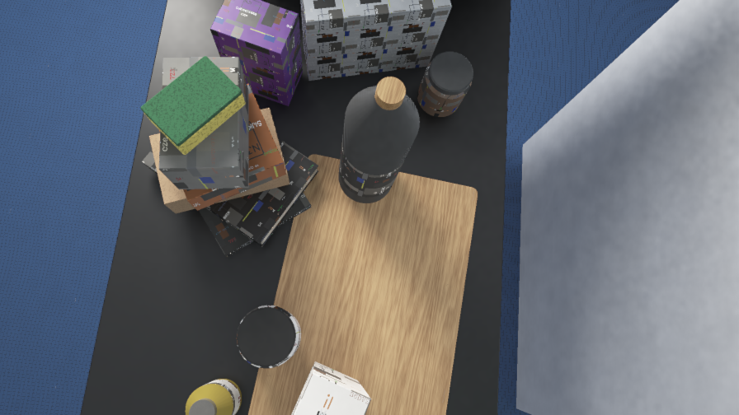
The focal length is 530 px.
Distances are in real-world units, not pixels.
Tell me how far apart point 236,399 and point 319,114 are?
1.466ft

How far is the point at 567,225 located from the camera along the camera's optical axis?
1264mm

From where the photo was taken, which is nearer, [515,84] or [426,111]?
[426,111]

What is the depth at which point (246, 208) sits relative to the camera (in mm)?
767

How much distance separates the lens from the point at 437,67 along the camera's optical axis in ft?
2.584

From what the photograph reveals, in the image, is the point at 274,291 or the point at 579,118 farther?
the point at 579,118

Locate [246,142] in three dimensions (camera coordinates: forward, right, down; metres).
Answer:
(0.649, -0.152, -0.081)

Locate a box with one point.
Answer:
[261,45]

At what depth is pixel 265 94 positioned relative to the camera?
0.837m

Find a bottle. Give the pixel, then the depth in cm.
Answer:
(376, 140), 58.6 cm

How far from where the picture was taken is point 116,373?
74.0 centimetres

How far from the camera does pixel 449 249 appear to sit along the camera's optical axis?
82.3 centimetres

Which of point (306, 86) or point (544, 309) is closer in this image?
point (306, 86)

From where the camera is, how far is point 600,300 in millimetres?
1071

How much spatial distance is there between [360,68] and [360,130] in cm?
30.4

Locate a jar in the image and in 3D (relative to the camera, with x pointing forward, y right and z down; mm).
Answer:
(444, 84), at (782, 112, -184)

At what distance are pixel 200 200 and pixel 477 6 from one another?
23.36 inches

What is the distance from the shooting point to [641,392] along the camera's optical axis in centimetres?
90.5

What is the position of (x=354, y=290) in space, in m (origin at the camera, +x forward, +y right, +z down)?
(0.795, -0.023, 0.126)

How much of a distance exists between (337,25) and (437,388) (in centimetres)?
53.9
